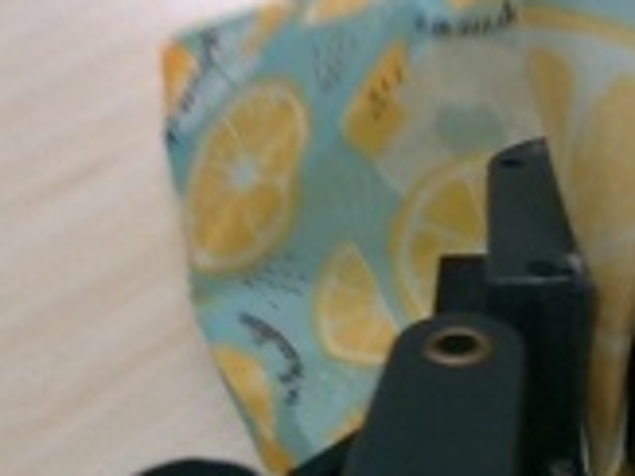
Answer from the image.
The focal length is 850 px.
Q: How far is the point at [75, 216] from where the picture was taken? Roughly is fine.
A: Roughly 0.29 m.
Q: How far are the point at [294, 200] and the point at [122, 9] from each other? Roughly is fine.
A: Roughly 0.14 m.
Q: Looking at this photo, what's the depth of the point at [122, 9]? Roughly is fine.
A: Roughly 0.33 m.
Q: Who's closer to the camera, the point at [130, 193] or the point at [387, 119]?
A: The point at [387, 119].
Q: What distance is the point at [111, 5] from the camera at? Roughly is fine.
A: Roughly 0.33 m.
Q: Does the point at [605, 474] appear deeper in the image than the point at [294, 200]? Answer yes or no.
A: No.
